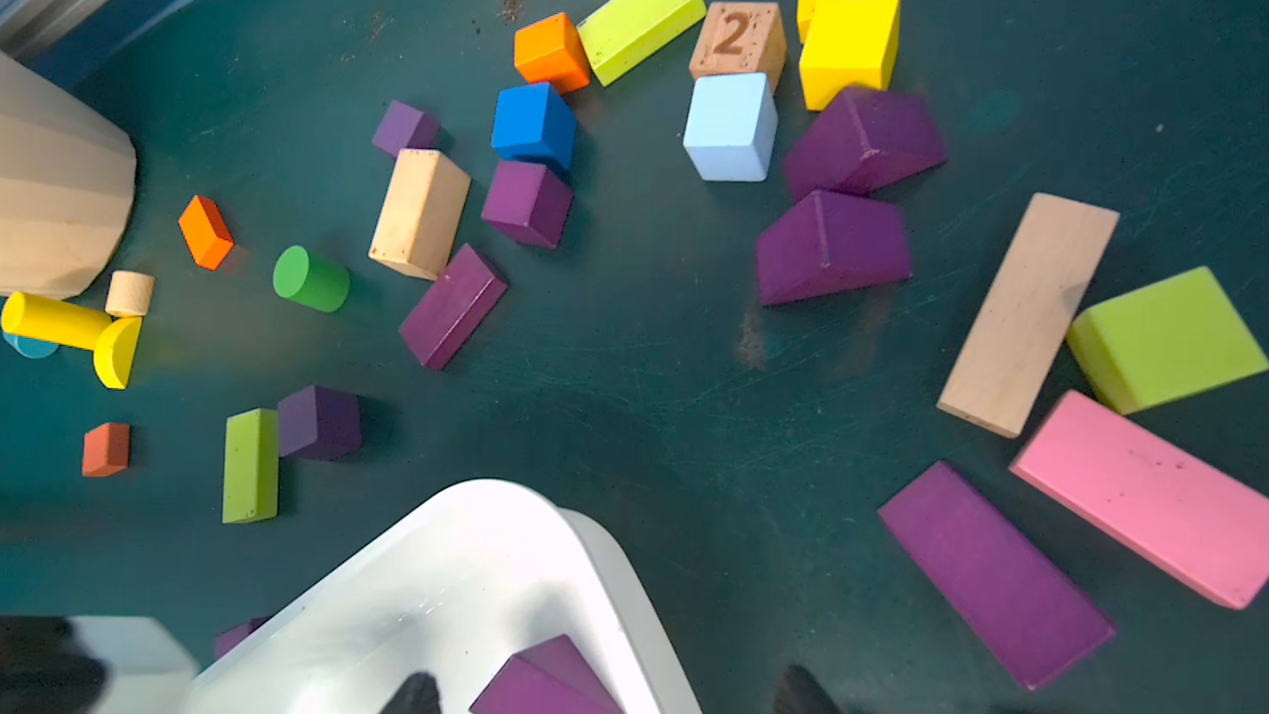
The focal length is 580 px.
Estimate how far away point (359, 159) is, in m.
0.377
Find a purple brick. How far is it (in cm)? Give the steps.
Position in the image: (1012, 594)
Edge pixels: (955, 608), (1030, 543)
Size in pixels = sqrt((1030 - 955)^2 + (608 - 543)^2) = 99 px
Physical size ≈ 2.9 cm
Distance = focal length * physical size / size in pixels = 580 * 2.9 / 99 = 17.0 cm
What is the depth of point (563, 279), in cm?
29.2
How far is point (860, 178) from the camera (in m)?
0.223
